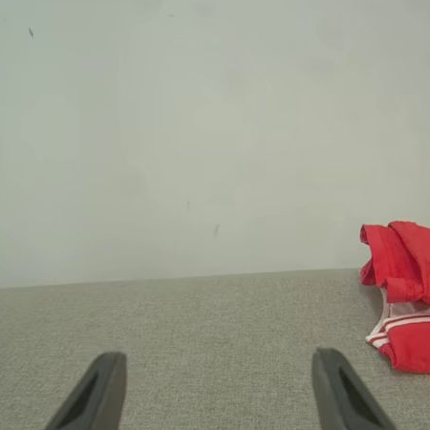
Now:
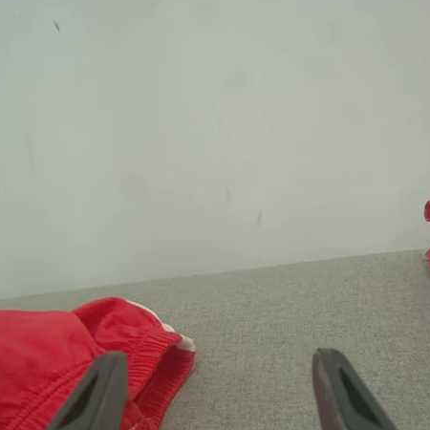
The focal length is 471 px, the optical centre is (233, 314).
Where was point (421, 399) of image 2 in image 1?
hidden
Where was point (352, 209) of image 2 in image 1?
[302, 227]
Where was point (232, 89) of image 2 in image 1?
[196, 107]
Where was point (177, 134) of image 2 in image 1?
[141, 144]
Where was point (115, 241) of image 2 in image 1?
[75, 242]
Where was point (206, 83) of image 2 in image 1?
[172, 100]
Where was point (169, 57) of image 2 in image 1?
[138, 72]
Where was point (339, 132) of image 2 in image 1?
[293, 155]
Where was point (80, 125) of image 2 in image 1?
[48, 128]
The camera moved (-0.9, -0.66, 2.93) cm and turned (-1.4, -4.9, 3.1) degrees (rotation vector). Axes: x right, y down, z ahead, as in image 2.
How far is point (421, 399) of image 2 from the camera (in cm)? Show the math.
In image 1: hidden, so can't triangulate
Estimated depth ≈ 23.7 cm
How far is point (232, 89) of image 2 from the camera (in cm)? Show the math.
In image 1: (196, 107)
Lens distortion: small
Without the rotation = (196, 107) rotated by (1.4, 4.9, -3.1) degrees = (225, 95)
Shift in x = 225 − 232 = -7 px, too small to triangulate
Estimated depth ≈ 49.5 cm
